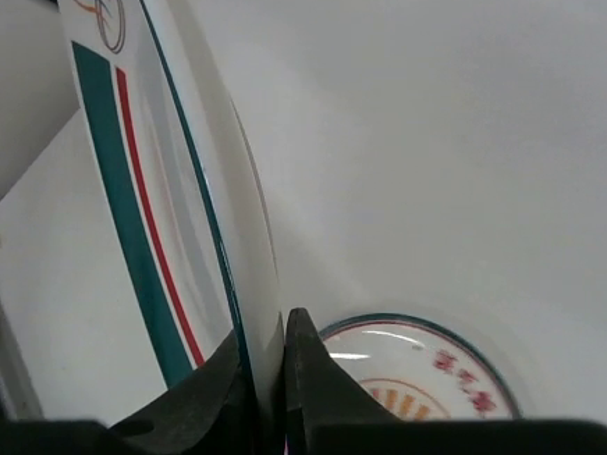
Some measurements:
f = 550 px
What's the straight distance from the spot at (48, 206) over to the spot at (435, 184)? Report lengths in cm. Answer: 43.3 cm
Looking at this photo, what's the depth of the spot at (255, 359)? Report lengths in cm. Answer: 10.2 cm
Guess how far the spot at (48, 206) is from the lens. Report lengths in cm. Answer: 60.6 cm
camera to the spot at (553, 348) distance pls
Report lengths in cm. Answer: 31.8 cm
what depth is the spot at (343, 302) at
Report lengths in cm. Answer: 39.1 cm
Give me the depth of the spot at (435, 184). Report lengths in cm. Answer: 39.1 cm
